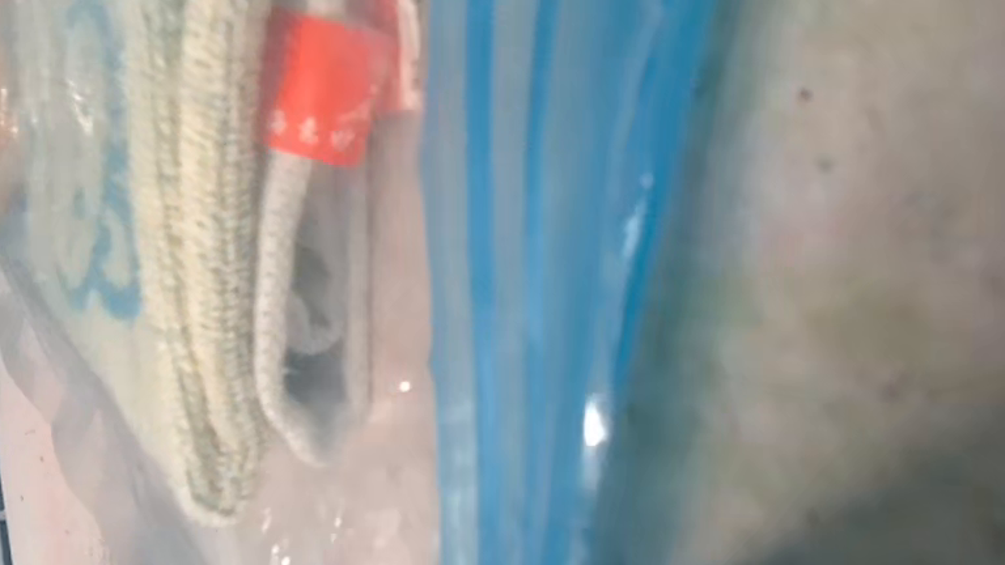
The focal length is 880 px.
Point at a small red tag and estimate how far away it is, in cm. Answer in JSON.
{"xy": [334, 56], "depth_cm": 10.9}
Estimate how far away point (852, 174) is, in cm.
6.3
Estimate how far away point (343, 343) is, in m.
0.12
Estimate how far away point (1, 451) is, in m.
0.57
